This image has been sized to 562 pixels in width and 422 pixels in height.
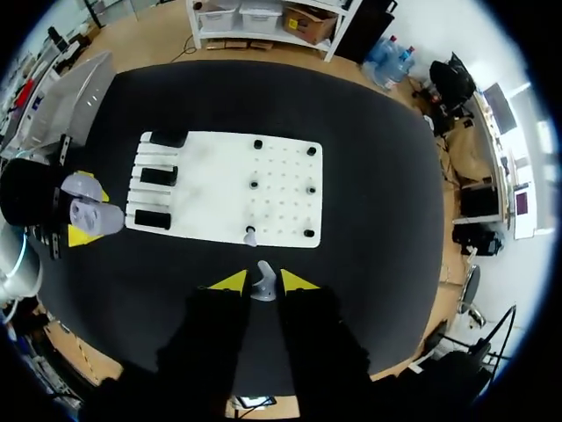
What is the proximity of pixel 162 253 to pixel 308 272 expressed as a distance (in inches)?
8.44

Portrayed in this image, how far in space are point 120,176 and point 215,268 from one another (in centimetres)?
22.2

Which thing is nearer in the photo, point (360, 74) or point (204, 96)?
point (204, 96)

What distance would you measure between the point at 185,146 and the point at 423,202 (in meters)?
0.470

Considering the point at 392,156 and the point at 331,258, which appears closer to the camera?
the point at 331,258

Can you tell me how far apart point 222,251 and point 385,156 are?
0.331 meters

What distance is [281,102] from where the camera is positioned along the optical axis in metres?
0.282

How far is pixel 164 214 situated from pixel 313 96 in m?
0.312

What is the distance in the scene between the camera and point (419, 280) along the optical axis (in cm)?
28.2

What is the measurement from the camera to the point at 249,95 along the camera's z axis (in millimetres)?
277

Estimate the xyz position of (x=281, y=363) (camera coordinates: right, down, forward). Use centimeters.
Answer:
(1.9, 27.1, 23.2)

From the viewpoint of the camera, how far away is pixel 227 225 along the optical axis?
243 mm

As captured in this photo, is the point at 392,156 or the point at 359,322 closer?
the point at 359,322

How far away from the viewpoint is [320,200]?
26.3 centimetres

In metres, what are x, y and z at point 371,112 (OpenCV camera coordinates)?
(0.206, -0.191, 0.306)

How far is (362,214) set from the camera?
27.6cm

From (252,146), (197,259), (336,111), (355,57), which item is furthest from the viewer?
(355,57)

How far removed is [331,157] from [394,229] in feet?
0.580

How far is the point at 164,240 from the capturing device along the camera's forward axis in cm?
23.3

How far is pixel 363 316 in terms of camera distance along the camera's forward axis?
257mm

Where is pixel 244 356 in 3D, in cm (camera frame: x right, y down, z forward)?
(-4.2, 24.7, 22.7)

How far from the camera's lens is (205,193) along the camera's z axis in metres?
0.244

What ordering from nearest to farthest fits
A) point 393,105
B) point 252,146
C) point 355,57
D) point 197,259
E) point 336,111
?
point 197,259 → point 252,146 → point 336,111 → point 393,105 → point 355,57
